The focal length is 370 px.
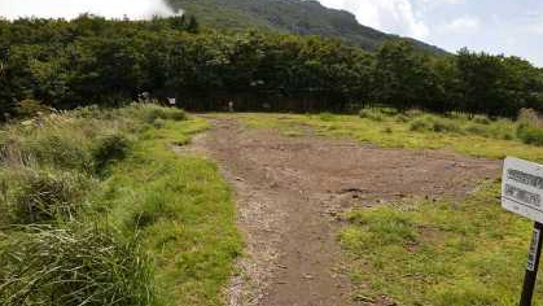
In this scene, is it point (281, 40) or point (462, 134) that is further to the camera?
point (281, 40)

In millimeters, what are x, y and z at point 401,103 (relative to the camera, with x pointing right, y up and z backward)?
(10726, 4127, -29989)

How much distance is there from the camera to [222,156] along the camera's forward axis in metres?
9.88

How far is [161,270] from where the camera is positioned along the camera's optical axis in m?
4.45

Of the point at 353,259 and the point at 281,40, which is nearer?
the point at 353,259

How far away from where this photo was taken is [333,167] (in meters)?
8.71

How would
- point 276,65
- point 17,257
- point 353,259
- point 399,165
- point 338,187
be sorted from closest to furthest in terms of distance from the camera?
point 17,257, point 353,259, point 338,187, point 399,165, point 276,65

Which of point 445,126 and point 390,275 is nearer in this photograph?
point 390,275

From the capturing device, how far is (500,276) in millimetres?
4099

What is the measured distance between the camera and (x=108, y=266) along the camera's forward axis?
365 centimetres

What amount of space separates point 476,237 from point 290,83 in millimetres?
27044

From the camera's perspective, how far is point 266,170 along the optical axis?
8.47 meters

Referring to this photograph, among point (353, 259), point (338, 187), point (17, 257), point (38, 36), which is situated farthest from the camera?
point (38, 36)

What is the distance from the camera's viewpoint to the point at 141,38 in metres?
34.3

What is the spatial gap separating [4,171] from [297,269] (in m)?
6.16

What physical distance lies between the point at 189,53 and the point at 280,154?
79.4 ft

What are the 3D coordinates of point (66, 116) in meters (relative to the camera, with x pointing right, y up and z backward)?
(-7.98, 1.45, -14.45)

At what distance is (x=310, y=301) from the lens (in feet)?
12.6

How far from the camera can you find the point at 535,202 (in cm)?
311

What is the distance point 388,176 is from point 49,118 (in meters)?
11.7

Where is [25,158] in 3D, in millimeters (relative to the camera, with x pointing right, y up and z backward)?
(-5858, -137, -8832)

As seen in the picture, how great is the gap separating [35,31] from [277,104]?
37.9m

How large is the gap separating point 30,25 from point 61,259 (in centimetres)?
6260
